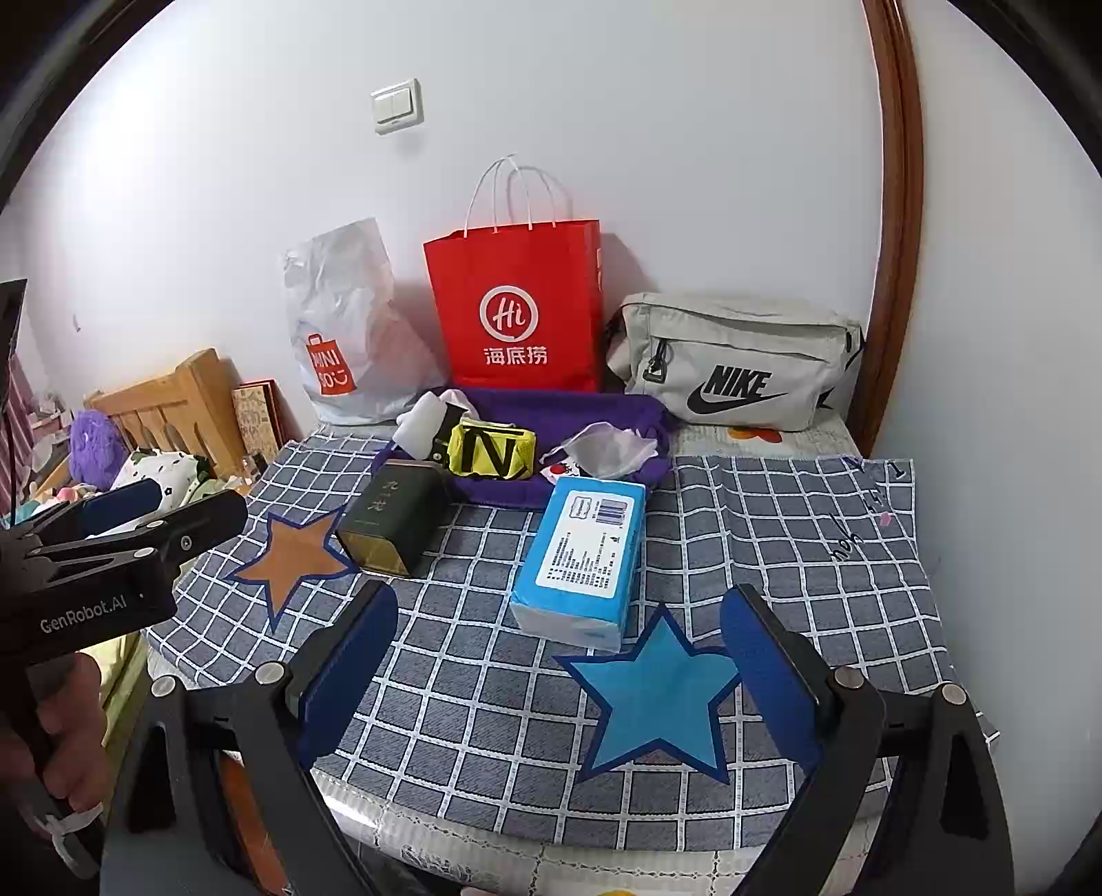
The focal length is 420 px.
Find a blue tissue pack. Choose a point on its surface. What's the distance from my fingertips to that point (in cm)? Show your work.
Where the fingertips would meet: pixel (563, 586), depth ≈ 12.9 cm
Blue tissue pack: pixel (572, 592), depth ≈ 32.5 cm
Ahead = object depth − fingertip depth = 32.5 − 12.9 = 19.6 cm
Right of the fingertips ≈ 0.8 cm
Down from the fingertips ≈ 6.0 cm
Distance = √(ahead² + right² + down²) = √(19.6² + 0.8² + 6.0²) = 20.5 cm
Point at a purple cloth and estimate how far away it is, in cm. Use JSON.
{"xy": [552, 415], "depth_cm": 62.2}
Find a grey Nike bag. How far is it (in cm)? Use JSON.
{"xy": [717, 359], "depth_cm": 53.2}
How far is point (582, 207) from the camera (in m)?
0.561
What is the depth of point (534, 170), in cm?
53.3
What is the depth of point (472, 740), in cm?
28.1
